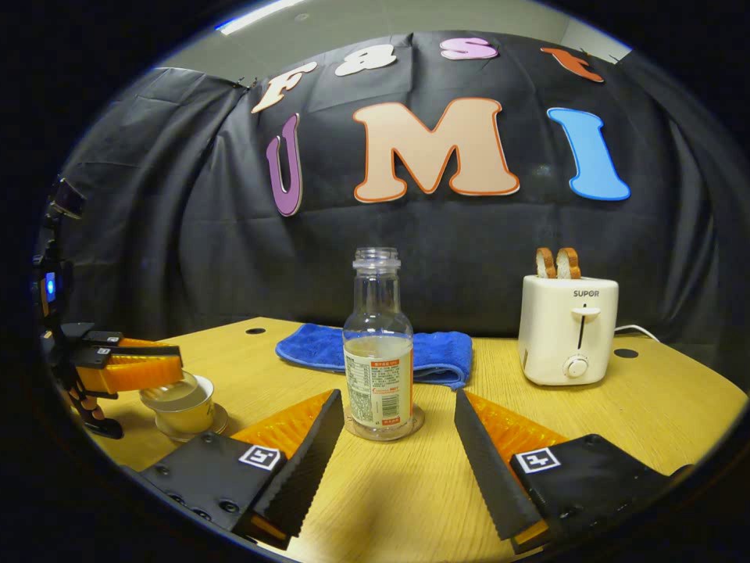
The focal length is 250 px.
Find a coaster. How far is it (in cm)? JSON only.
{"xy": [221, 419], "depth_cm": 17.7}
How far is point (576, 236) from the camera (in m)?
0.433
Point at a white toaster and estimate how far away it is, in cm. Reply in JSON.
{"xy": [568, 306], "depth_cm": 26.3}
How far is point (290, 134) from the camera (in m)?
0.540
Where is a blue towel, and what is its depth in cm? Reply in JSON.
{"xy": [311, 349], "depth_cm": 42.1}
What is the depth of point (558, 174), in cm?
42.0
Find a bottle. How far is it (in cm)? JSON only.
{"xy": [384, 415], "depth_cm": 19.3}
